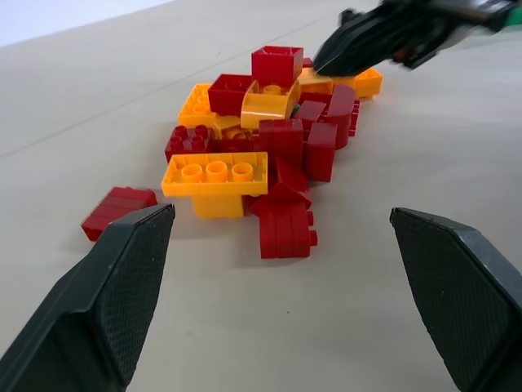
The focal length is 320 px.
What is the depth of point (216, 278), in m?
0.17
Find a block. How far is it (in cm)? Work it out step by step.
Pixel: (276, 64)
Endpoints: (252, 65), (302, 67)
Size in pixels = sqrt((302 - 252)^2 + (67 - 65)^2) = 50 px
Physical size: about 3.6 cm
Depth = focal length * physical size / size in pixels = 320 * 3.6 / 50 = 23.0 cm
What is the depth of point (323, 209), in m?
0.21
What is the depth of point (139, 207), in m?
0.18
